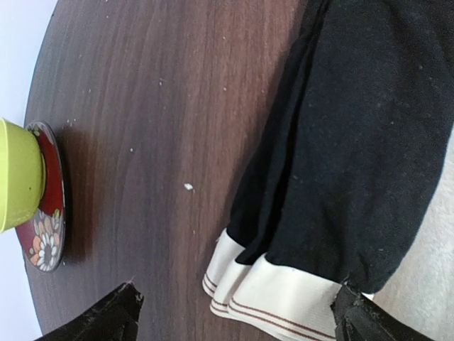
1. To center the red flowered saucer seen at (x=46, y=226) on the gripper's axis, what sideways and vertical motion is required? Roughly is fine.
left 197 mm, down 40 mm
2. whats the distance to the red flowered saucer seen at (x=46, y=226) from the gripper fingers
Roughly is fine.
220 mm
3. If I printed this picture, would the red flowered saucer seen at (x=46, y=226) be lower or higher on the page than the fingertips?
higher
